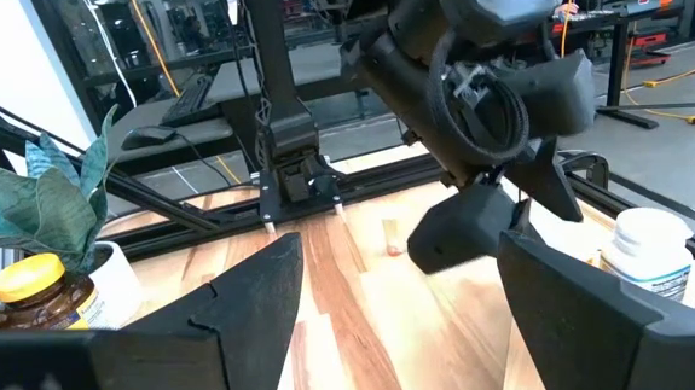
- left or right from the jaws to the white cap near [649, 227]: right
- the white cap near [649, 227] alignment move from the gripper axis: right by 167 mm and down by 58 mm
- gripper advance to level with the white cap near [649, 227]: 124 mm
